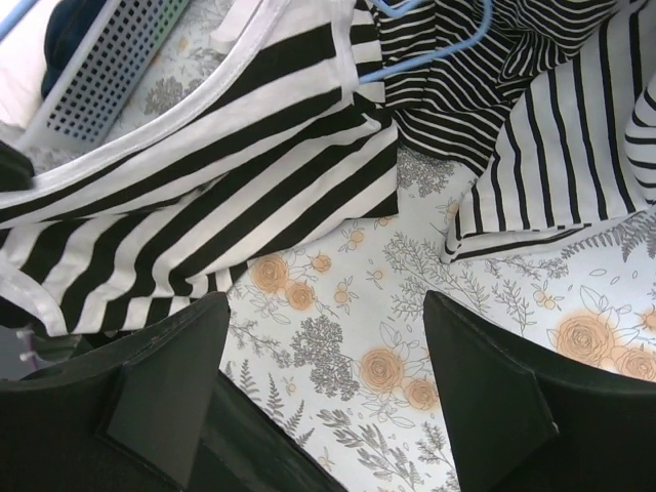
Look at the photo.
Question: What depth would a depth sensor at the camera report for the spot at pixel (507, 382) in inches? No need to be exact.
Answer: 3 inches.

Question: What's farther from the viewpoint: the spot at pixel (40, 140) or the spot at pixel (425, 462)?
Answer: The spot at pixel (40, 140).

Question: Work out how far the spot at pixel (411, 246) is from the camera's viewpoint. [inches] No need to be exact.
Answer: 15 inches.

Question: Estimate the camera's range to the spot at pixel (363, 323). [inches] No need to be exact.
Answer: 15 inches.

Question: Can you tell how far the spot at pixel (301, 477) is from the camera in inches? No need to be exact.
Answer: 15 inches.

